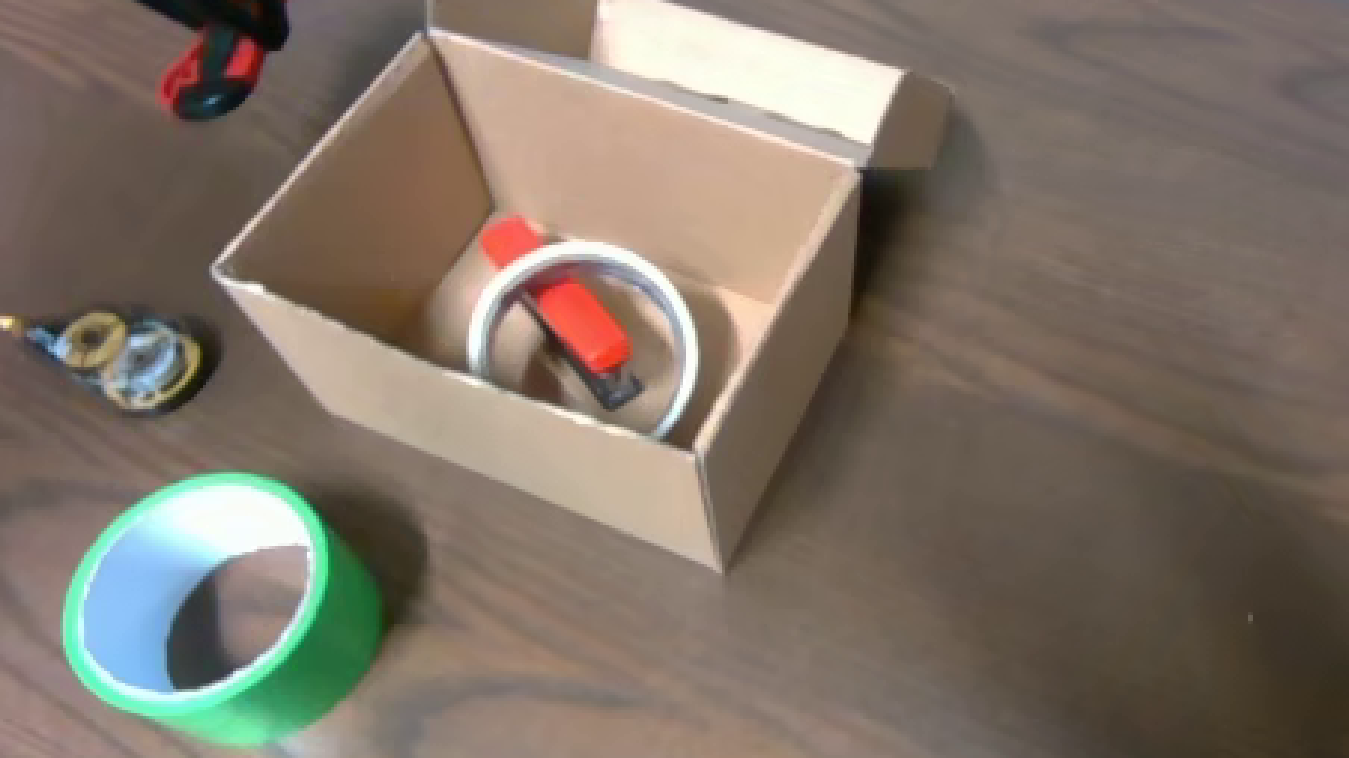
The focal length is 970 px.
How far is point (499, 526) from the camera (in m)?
0.399
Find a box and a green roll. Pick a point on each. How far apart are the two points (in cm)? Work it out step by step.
Box: at (580, 105), depth: about 39.1 cm
Green roll: at (222, 517), depth: about 36.8 cm
Difference across the image: about 21.2 cm
Depth difference = 39.1 - 36.8 = 2.3 cm
Distance = sqrt(difference across the image^2 + depth difference^2) = sqrt(21.2^2 + 2.3^2) = 21.3 cm
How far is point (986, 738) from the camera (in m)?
0.363
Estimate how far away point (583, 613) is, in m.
0.383
